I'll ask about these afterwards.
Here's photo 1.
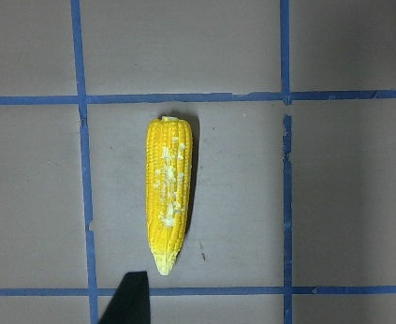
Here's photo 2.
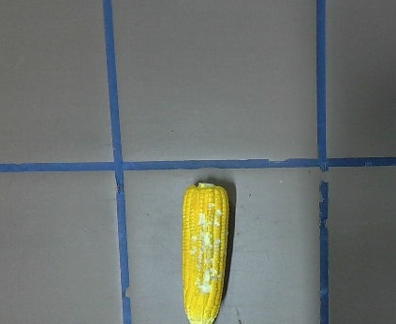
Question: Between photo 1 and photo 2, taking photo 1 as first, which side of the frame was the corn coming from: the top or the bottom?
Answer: The top

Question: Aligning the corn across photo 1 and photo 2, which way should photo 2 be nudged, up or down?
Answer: Up

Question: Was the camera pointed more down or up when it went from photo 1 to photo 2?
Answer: Up

